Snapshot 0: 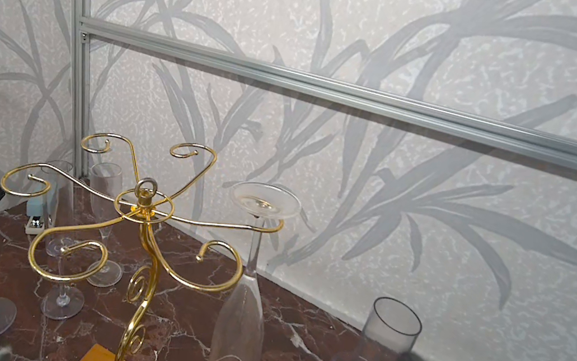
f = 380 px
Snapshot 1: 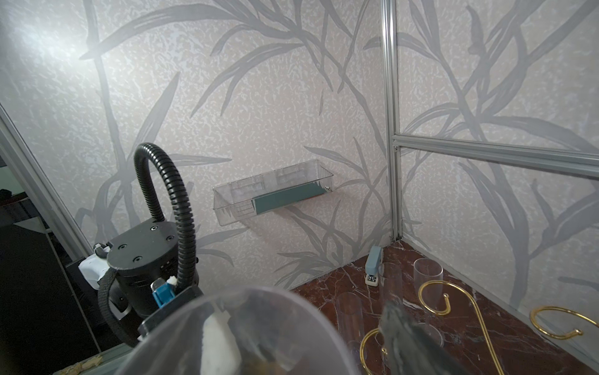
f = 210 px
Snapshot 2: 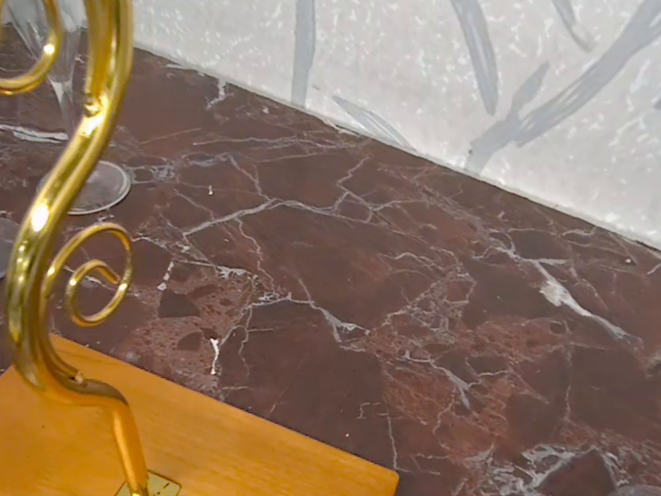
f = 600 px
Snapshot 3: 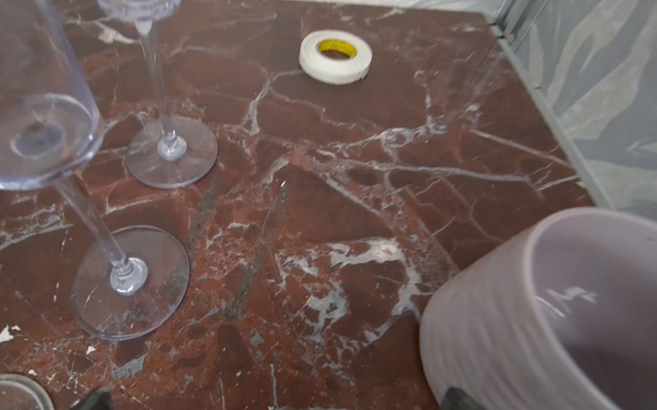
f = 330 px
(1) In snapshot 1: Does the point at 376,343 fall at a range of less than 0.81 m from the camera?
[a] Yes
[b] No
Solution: [a] Yes
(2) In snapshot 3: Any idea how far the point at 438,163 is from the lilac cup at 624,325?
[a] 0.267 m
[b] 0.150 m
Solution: [b] 0.150 m
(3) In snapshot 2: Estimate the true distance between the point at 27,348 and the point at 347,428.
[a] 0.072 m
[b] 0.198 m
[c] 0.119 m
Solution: [b] 0.198 m
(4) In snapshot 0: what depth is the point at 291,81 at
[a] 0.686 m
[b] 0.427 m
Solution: [a] 0.686 m
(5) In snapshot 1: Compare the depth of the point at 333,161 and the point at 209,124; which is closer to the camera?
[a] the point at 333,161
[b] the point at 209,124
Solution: [b] the point at 209,124
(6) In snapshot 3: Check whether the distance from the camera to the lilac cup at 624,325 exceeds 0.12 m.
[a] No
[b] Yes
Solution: [b] Yes
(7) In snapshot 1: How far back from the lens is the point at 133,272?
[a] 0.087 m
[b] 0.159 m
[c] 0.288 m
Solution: [b] 0.159 m
